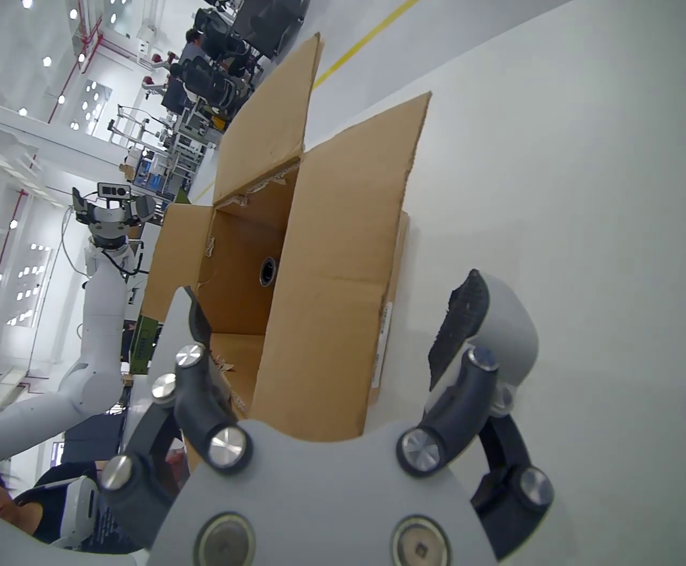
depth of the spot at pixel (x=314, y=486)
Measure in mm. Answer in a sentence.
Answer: The distance from the camera to the spot at pixel (x=314, y=486) is 50 mm.
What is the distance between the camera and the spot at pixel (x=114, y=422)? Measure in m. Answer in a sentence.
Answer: Measured from the camera, the spot at pixel (x=114, y=422) is 3.642 m away.
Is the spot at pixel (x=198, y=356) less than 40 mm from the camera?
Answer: no
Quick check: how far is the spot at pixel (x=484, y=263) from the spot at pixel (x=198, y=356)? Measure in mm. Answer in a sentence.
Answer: The spot at pixel (x=484, y=263) and the spot at pixel (x=198, y=356) are 244 mm apart.
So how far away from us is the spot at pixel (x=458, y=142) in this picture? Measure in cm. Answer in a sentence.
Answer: The camera sees the spot at pixel (x=458, y=142) at a depth of 27.9 cm.
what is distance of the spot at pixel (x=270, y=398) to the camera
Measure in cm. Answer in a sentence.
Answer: The camera sees the spot at pixel (x=270, y=398) at a depth of 17.9 cm.
